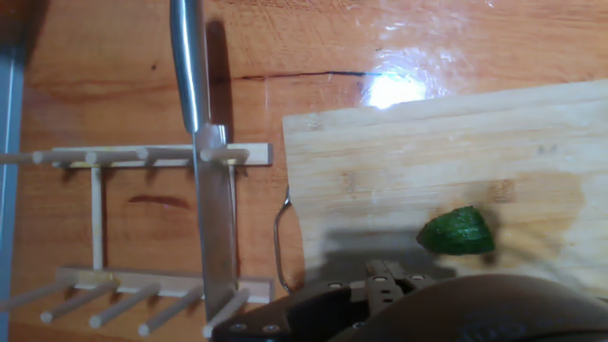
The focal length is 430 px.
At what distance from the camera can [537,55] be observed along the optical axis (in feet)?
1.21

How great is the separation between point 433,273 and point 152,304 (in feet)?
0.88

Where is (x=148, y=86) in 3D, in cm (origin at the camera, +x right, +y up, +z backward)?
(-15.6, 8.3, -41.7)

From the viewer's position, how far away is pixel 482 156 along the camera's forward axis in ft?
1.18

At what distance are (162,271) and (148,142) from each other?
12.5 cm

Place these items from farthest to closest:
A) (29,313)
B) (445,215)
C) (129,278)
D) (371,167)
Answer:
(29,313) → (129,278) → (371,167) → (445,215)

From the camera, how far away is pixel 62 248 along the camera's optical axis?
1.421 ft

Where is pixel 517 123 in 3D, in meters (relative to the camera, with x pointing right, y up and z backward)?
(0.170, 0.040, -0.354)

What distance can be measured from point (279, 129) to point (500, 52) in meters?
0.20

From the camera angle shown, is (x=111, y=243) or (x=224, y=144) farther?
(x=111, y=243)

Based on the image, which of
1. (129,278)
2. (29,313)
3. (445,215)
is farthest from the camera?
(29,313)

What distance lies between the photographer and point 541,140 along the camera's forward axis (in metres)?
0.35

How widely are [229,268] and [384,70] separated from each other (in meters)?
0.22

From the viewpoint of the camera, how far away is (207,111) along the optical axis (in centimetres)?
31.3

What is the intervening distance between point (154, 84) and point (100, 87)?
0.06m

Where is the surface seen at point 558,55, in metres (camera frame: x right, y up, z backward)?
(0.211, 0.100, -0.366)

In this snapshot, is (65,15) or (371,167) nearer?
(371,167)

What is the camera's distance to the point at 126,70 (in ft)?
1.38

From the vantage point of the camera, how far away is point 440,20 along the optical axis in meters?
0.38

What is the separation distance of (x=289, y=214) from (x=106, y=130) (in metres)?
0.20

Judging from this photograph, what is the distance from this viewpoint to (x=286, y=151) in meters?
0.38

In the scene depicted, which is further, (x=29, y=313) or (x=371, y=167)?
(x=29, y=313)

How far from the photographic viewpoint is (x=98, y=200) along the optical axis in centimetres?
41.3
